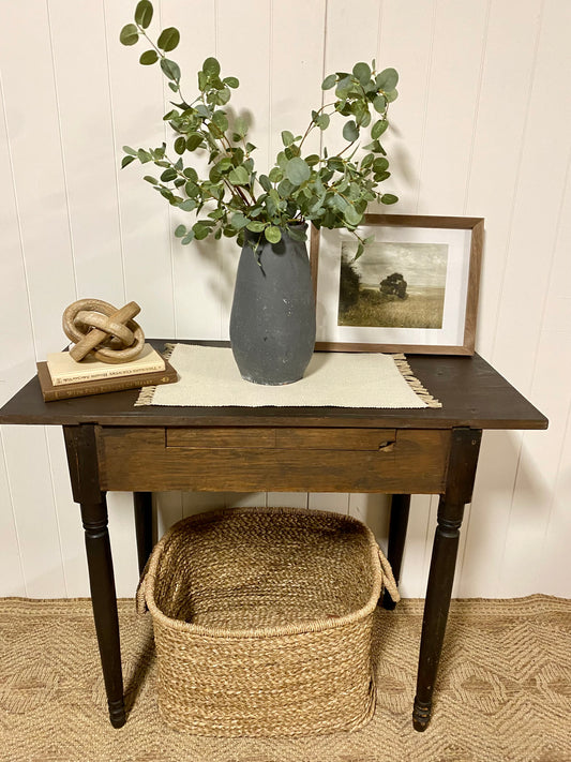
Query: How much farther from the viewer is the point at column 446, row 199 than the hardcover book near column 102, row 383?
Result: Just about 0.23 m.
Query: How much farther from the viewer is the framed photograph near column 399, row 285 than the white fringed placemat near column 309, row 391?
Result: Just about 0.23 m.
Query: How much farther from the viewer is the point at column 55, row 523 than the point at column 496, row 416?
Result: Just about 0.49 m.
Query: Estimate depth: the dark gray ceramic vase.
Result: Roughly 1.45 m from the viewpoint.
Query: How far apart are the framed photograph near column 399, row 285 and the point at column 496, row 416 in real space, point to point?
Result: 0.41 m
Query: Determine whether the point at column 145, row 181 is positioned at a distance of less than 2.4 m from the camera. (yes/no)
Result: yes
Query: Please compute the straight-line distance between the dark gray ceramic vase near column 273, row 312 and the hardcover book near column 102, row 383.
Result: I'd say 0.30 m.
